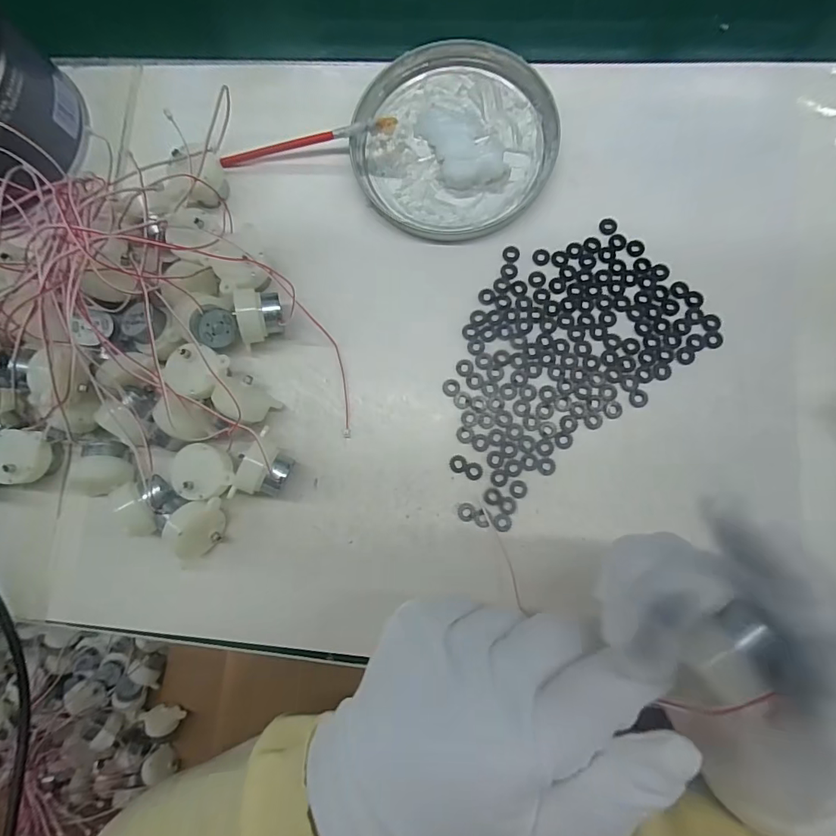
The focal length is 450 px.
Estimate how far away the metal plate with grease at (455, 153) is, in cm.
29.4
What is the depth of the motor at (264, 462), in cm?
26.2
